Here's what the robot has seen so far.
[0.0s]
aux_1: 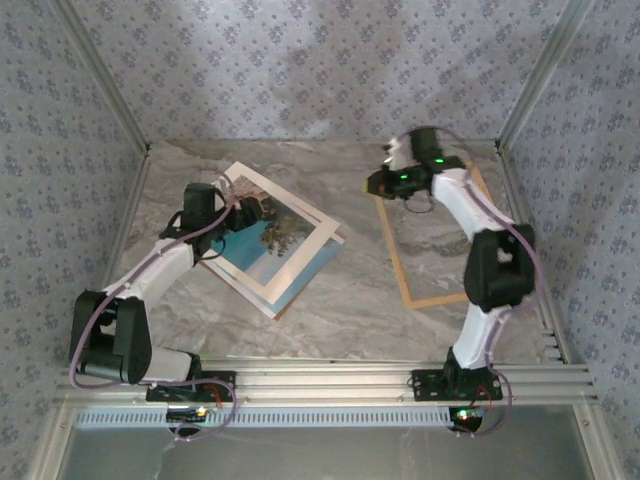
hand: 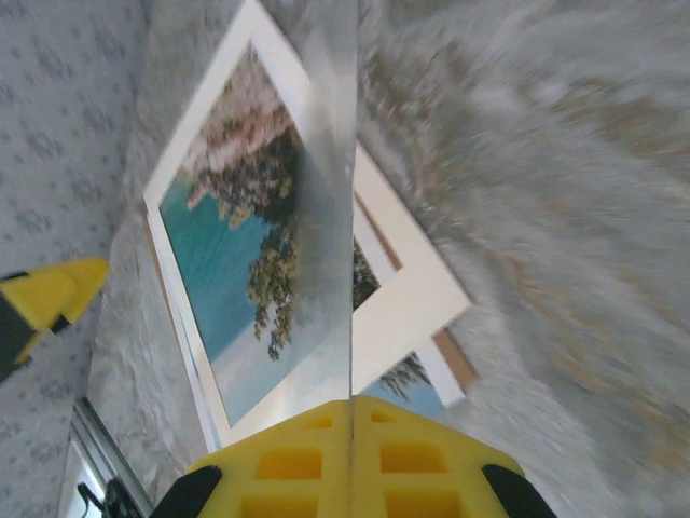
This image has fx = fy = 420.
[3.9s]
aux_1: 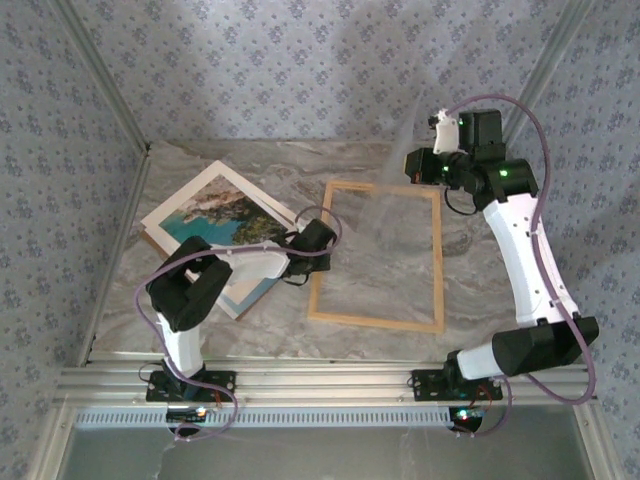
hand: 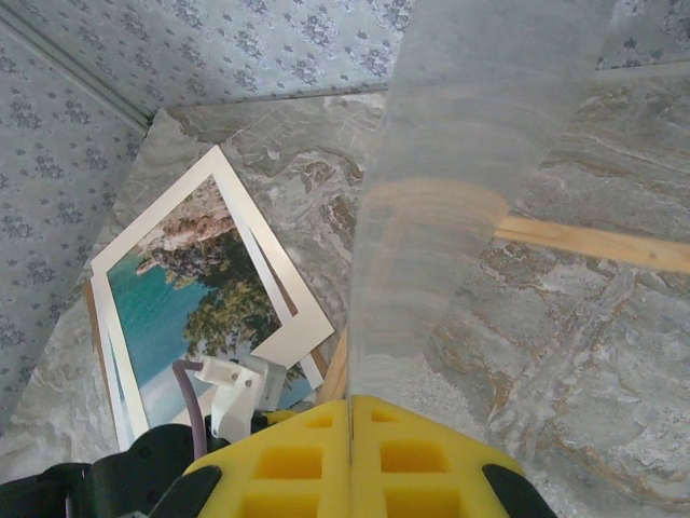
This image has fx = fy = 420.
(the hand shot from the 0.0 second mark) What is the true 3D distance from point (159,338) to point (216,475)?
About 0.525 m
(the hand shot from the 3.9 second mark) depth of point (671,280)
About 0.358 m
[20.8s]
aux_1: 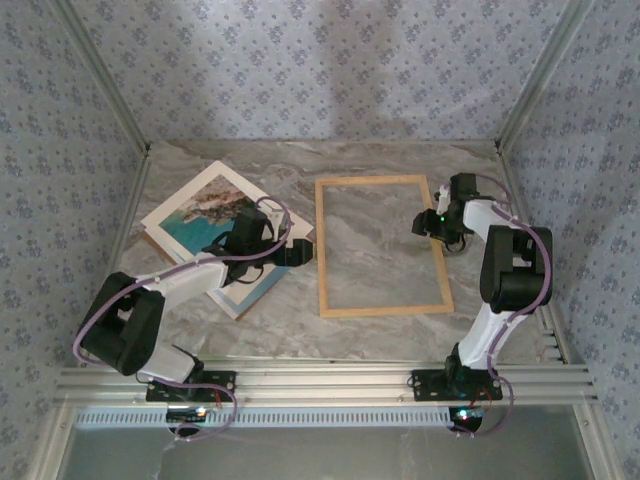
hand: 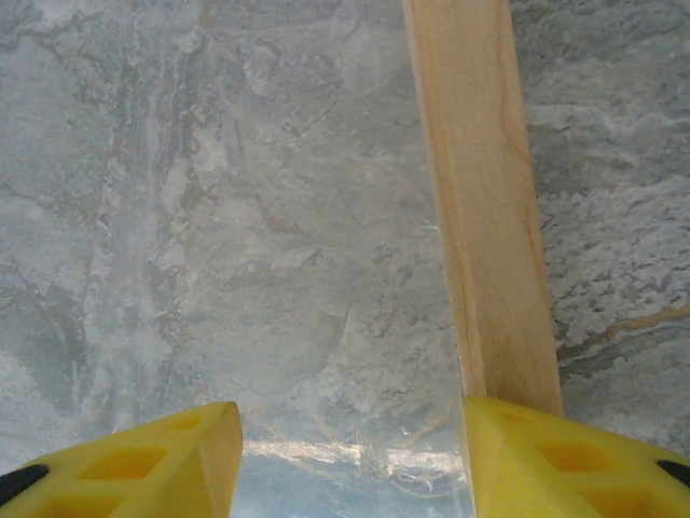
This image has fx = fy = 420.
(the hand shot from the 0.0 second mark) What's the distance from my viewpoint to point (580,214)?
About 0.220 m
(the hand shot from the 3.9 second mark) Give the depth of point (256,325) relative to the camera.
About 0.529 m
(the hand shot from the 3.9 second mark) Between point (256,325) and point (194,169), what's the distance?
About 0.320 m
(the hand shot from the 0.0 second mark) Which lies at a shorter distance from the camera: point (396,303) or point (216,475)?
Point (216,475)
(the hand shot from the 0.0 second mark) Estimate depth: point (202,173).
About 0.485 m
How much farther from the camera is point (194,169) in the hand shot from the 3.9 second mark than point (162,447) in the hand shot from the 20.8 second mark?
0.629 m
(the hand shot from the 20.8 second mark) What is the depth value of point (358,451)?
About 0.122 m
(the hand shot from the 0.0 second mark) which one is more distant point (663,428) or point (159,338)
Point (159,338)
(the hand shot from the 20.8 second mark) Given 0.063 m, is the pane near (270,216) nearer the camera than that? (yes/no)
No
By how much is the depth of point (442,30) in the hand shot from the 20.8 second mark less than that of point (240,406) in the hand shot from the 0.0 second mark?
0.315 m
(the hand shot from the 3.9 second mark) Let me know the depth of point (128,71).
About 0.742 m
